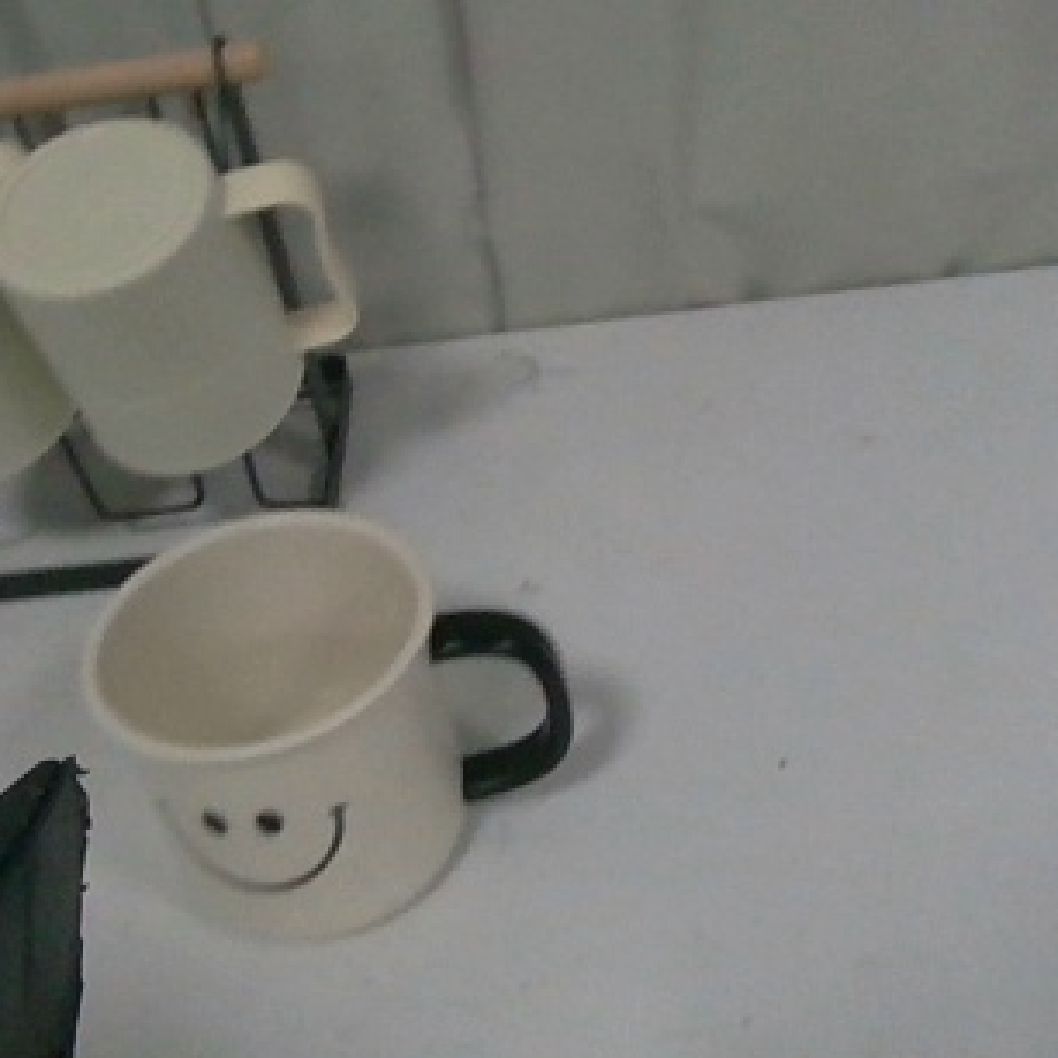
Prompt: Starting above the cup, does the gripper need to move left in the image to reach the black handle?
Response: No.

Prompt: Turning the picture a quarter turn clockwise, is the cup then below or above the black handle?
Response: Above.

